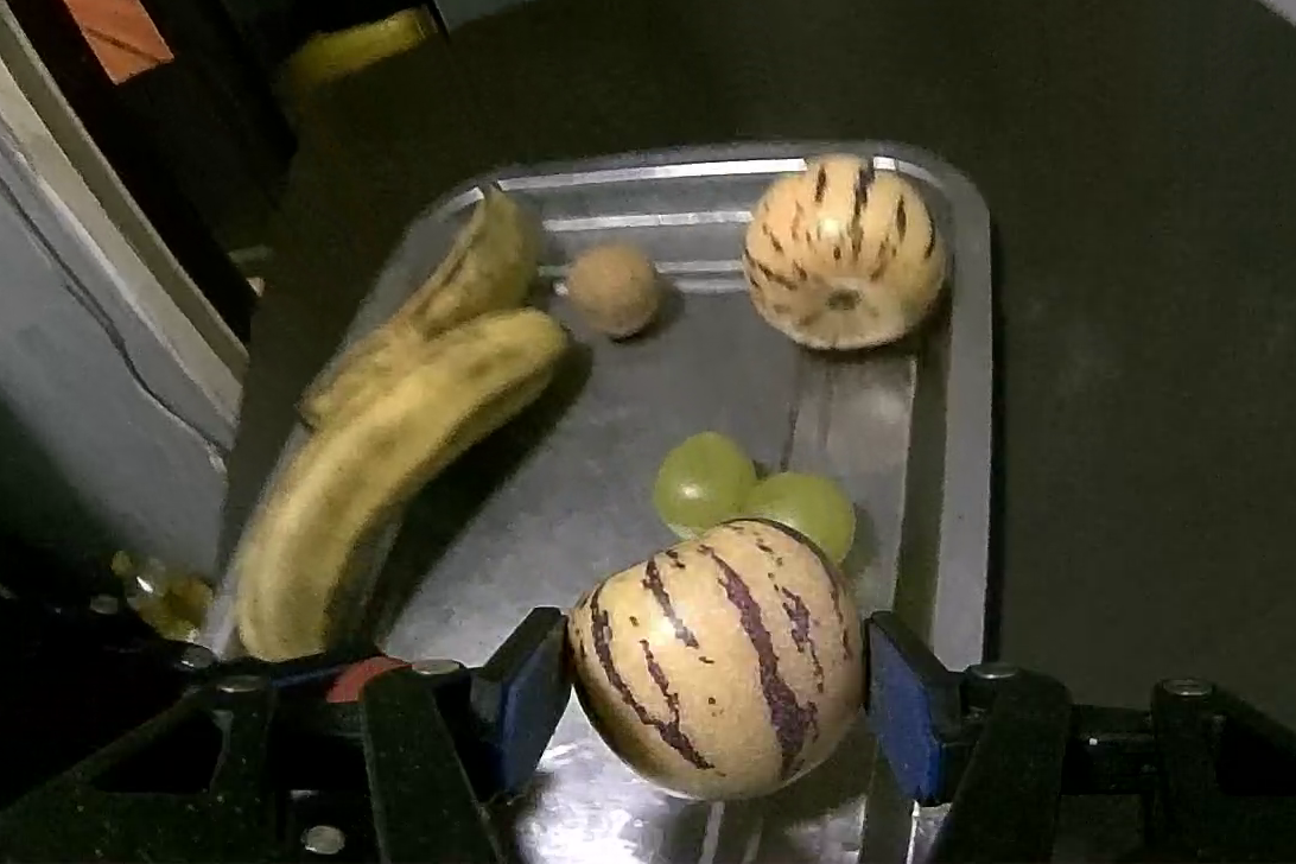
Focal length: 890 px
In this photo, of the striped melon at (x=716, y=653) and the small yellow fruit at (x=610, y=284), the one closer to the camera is the striped melon.
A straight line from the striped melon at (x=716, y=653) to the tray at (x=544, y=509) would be 13 cm long.
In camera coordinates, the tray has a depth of 24 cm.
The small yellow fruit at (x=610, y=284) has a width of 3 cm.
